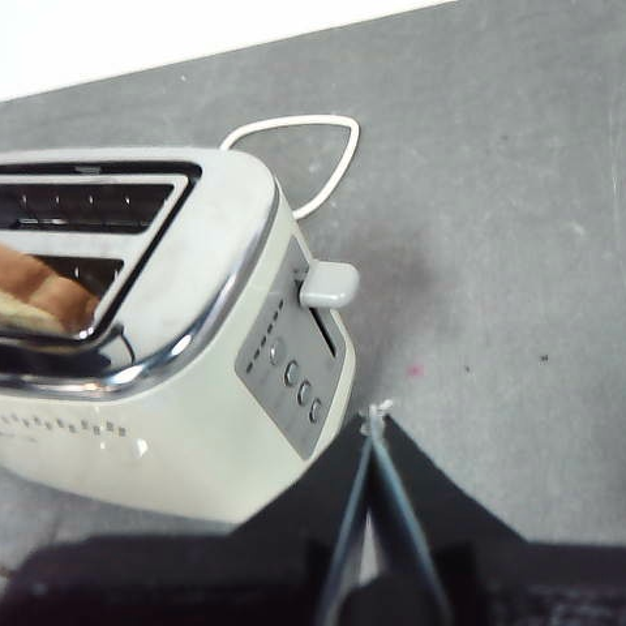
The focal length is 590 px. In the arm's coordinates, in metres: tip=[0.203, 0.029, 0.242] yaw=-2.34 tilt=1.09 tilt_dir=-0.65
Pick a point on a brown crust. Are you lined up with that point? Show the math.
Brown crust: pixel (13, 273)
Where the gripper would land, going straight down: below the picture
Offset right in the picture: about -0.170 m
Offset up in the picture: about 0.112 m
Picture right, in the arm's axes = (cos(yaw), sin(yaw)) = (cos(-2.34), sin(-2.34)) = (-0.696, -0.718)
Picture up, in the arm's axes = (-sin(yaw), cos(yaw)) = (0.718, -0.696)
Move = offset right * picture right + offset up * picture up = -0.170 * (-0.696, -0.718) + 0.112 * (0.718, -0.696) = (0.199, 0.044) m
Target = tip + move = (0.203, 0.029) + (0.199, 0.044) = (0.402, 0.073) m
Length of the move = sqrt(0.199^2 + 0.044^2) = 0.204 m
Lined up (within 0.02 m)? 0.204 >= 0.02, so no
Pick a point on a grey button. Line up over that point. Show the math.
Grey button: pixel (314, 414)
Where the gripper would land, going straight down: below the picture
Offset right in the picture: about -0.074 m
Offset up in the picture: about 0.107 m
Picture right, in the arm's axes = (cos(yaw), sin(yaw)) = (cos(-2.34), sin(-2.34)) = (-0.696, -0.718)
Picture up, in the arm's axes = (-sin(yaw), cos(yaw)) = (0.718, -0.696)
Move = offset right * picture right + offset up * picture up = -0.074 * (-0.696, -0.718) + 0.107 * (0.718, -0.696) = (0.128, -0.021) m
Target = tip + move = (0.203, 0.029) + (0.128, -0.021) = (0.331, 0.008) m
Length of the move = sqrt(0.128^2 + (-0.021)^2) = 0.130 m
Lined up before the move (within 0.02 m)? 0.130 >= 0.02, so no
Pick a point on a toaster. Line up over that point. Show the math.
Toaster: pixel (198, 387)
Where the gripper would land, going straight down: below the picture
Offset right in the picture: about -0.095 m
Offset up in the picture: about 0.071 m
Picture right, in the arm's axes = (cos(yaw), sin(yaw)) = (cos(-2.34), sin(-2.34)) = (-0.696, -0.718)
Picture up, in the arm's axes = (-sin(yaw), cos(yaw)) = (0.718, -0.696)
Move = offset right * picture right + offset up * picture up = -0.095 * (-0.696, -0.718) + 0.071 * (0.718, -0.696) = (0.117, 0.019) m
Target = tip + move = (0.203, 0.029) + (0.117, 0.019) = (0.320, 0.048) m
Length of the move = sqrt(0.117^2 + 0.019^2) = 0.119 m
Lined up before the move (within 0.02 m)? 0.119 >= 0.02, so no
